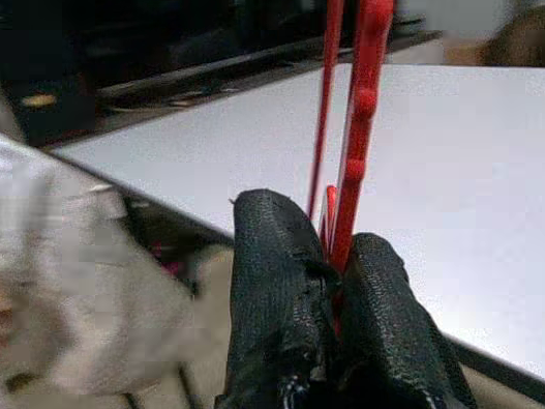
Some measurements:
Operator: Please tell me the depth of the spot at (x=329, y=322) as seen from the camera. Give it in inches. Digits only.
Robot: 2.5
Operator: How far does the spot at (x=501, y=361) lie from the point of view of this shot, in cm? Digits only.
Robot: 20.4
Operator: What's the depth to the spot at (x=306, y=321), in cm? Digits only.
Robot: 6.0
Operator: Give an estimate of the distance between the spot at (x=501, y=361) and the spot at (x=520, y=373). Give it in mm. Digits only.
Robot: 9
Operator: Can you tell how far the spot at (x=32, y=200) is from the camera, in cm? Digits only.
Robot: 55.1
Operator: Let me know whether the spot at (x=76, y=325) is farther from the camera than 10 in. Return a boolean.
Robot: True
